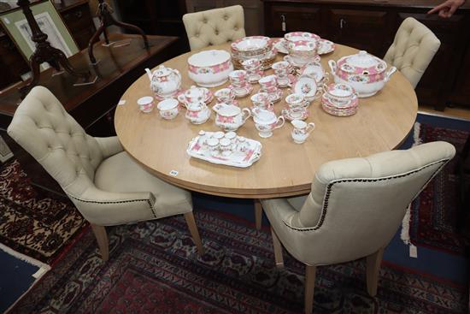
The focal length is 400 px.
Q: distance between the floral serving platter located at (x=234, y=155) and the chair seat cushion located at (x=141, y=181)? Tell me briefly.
Straight line: 0.60 m.
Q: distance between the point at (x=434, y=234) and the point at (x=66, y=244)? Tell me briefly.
Straight line: 2.00 m.
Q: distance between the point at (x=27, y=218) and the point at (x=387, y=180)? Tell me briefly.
Straight line: 2.19 m.
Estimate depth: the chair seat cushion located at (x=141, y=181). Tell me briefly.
Approximately 1.93 m.
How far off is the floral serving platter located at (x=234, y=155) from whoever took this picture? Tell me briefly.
Roughly 1.55 m from the viewpoint.
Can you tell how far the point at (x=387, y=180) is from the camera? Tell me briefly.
Looks like 1.18 m.
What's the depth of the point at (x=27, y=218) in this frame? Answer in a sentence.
The depth is 2.49 m.
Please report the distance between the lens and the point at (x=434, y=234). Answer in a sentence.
Its depth is about 2.08 m.
